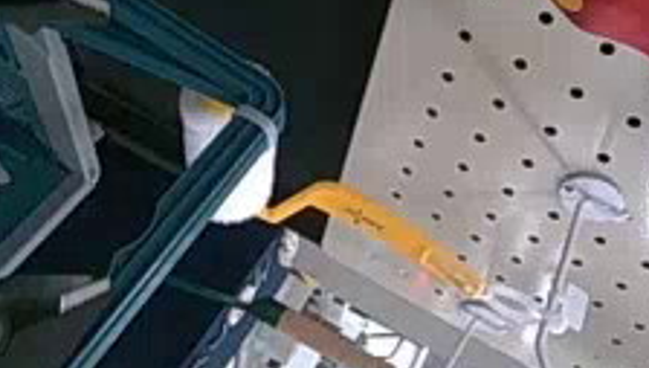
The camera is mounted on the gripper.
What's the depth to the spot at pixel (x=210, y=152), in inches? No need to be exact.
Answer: 8 in
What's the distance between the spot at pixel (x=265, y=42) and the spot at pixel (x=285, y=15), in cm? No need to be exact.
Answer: 3 cm
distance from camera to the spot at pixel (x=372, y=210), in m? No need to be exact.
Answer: 0.29 m
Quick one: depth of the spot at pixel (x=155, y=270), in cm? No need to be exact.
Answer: 18 cm
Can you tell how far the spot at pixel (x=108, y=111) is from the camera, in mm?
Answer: 549 mm
